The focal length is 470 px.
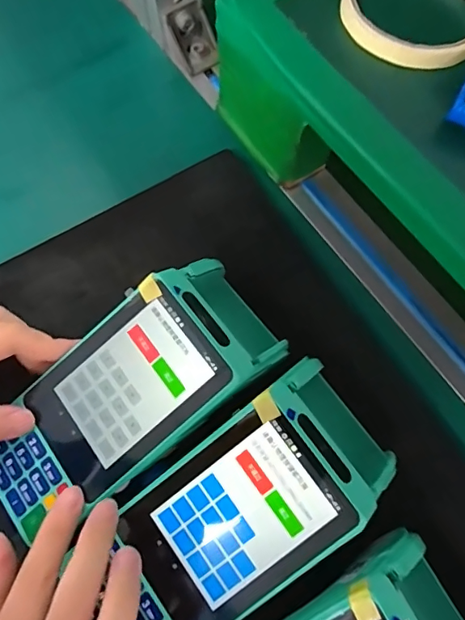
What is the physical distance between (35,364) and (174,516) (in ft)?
0.364

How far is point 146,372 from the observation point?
0.249 meters

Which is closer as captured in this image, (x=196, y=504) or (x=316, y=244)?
(x=196, y=504)

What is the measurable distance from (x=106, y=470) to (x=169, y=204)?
0.599 ft

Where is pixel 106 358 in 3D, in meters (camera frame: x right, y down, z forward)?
(-0.068, 0.025, 0.255)

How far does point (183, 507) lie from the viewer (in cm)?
23.9

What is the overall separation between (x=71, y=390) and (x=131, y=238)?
0.119 metres

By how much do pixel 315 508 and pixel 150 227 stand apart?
21.0cm

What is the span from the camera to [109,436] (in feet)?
0.821

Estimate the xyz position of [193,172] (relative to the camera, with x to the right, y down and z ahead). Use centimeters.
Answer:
(-2.9, -10.4, 34.4)

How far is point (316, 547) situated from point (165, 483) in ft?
0.254

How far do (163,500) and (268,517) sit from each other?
2.07 inches

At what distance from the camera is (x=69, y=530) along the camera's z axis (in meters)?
0.233

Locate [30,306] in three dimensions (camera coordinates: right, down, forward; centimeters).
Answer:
(-13.3, -0.3, 31.2)

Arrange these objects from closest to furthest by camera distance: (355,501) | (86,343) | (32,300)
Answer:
(355,501), (86,343), (32,300)

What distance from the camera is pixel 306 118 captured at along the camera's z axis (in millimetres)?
268

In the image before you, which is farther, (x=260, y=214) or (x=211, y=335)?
(x=260, y=214)

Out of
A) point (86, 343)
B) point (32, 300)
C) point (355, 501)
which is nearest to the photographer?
point (355, 501)

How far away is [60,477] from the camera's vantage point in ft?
0.832

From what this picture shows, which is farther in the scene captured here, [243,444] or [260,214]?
[260,214]

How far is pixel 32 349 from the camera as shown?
10.11 inches

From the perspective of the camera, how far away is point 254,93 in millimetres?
300

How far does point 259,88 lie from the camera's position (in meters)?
0.292
